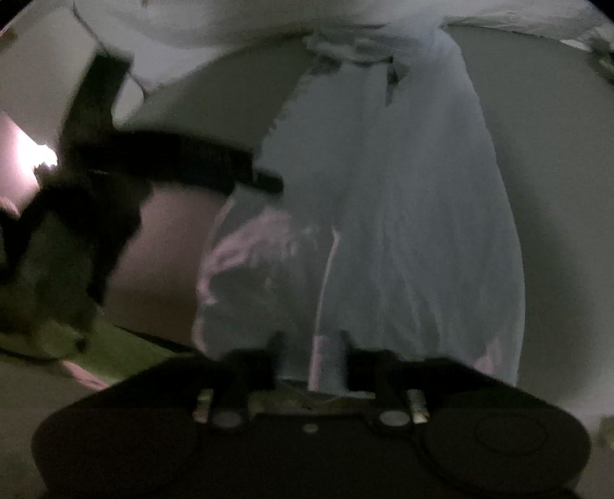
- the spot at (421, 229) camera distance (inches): 7.7
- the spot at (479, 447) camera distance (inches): 1.5
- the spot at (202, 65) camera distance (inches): 23.9
